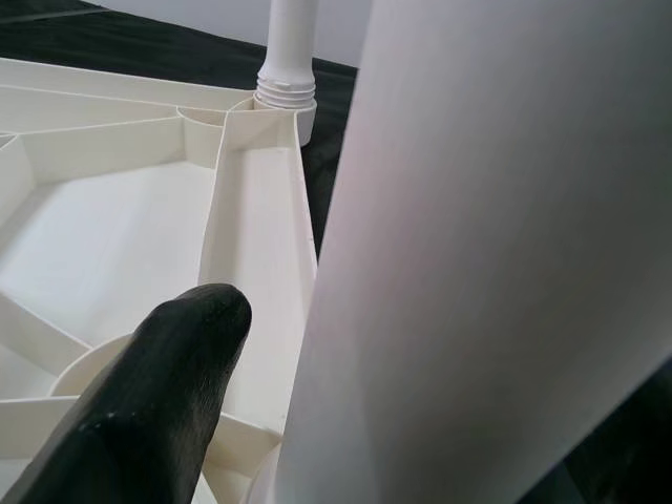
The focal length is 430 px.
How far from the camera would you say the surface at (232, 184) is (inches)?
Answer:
Close to 10.9 in.
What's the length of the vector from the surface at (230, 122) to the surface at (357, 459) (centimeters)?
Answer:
That's roughly 27.5 cm.
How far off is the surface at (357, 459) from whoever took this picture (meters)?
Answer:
The depth is 0.064 m.
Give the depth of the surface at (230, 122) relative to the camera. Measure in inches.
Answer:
Somewhere near 11.8 in.
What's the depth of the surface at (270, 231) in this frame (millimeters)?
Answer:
241 mm, roughly.
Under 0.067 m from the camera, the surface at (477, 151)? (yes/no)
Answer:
Yes.
